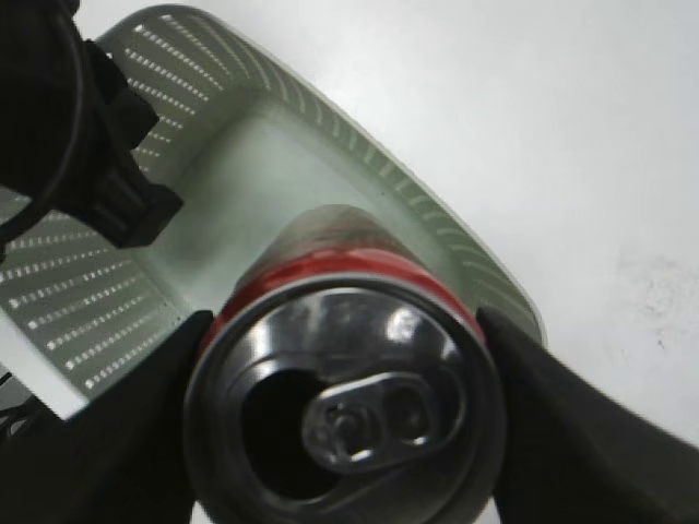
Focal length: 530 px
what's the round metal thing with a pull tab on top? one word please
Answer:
can
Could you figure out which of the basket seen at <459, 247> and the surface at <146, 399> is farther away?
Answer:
the basket seen at <459, 247>
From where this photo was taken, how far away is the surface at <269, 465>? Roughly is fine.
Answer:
0.09 m
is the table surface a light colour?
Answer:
yes, it's whitish
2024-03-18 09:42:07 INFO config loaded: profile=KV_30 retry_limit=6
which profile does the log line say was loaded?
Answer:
it's KV_30
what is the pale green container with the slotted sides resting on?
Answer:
it's resting on a white surface.
